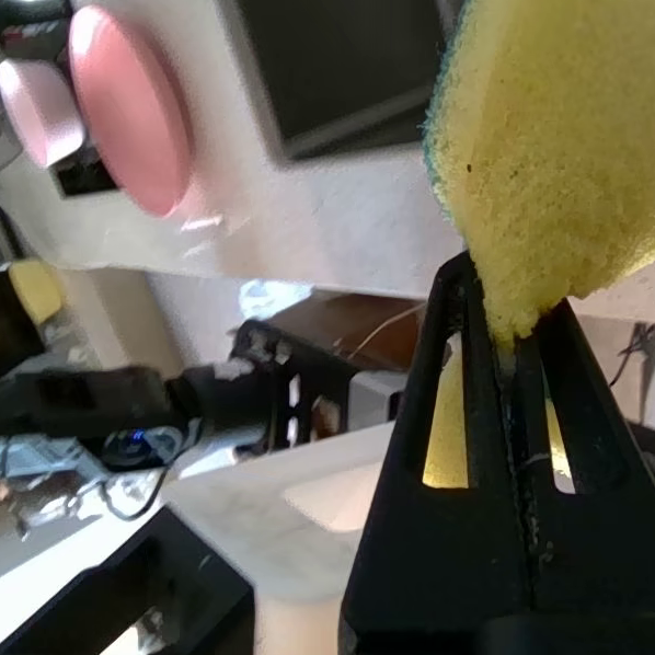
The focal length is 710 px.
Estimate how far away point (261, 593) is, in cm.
30.5
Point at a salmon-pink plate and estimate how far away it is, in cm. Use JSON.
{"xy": [125, 92], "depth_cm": 67.6}
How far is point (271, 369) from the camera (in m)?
0.715
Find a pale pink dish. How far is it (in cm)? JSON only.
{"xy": [33, 87], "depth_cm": 78.7}
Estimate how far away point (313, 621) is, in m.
0.302
